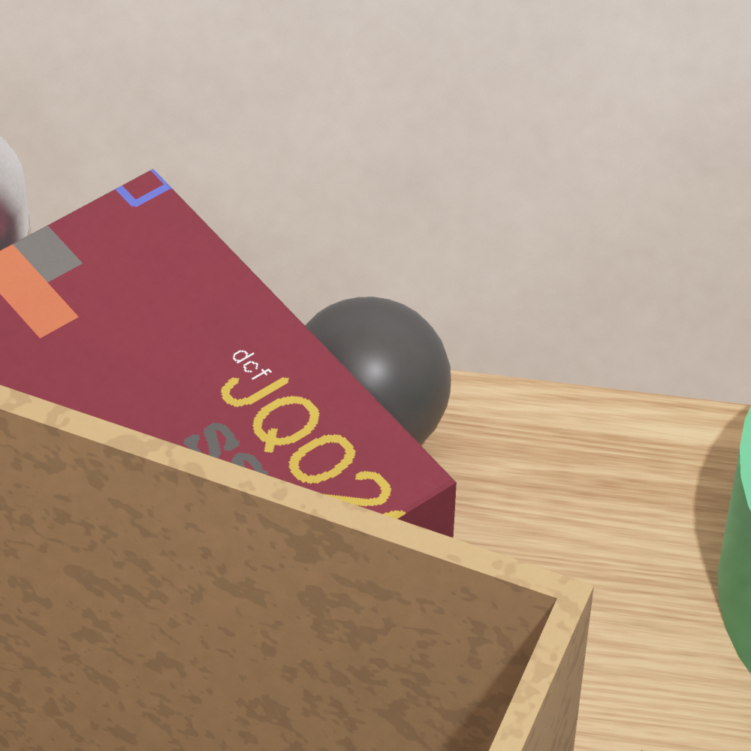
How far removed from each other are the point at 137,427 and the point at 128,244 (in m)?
0.051

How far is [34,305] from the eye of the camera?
648mm

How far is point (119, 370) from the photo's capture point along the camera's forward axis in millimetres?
637

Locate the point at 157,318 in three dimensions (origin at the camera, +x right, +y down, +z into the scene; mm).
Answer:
(-47, -12, 646)

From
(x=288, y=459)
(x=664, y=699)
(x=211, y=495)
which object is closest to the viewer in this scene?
(x=211, y=495)

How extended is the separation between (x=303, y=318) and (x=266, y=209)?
0.226 ft

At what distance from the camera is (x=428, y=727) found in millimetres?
470

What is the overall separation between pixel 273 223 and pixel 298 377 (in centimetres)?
60.0

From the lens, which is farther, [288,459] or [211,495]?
[288,459]

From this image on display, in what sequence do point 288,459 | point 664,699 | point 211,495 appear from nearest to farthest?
point 211,495 < point 288,459 < point 664,699

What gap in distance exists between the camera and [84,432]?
44.7 centimetres

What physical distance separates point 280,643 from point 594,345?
2.642ft

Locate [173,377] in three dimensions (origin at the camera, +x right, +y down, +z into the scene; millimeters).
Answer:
(-43, 0, 636)

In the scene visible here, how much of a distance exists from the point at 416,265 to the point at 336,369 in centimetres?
60.4

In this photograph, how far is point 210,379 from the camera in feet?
2.087

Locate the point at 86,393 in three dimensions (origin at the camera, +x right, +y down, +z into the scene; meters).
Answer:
(-0.061, 0.004, 0.633)

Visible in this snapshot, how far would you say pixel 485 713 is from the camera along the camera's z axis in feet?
1.509

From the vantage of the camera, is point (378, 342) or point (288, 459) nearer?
point (288, 459)

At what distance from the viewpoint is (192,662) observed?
483 mm

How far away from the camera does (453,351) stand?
4.202 ft

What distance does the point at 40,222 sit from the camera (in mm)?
1253

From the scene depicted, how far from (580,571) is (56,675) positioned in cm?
22.1

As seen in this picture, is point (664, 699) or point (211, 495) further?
point (664, 699)
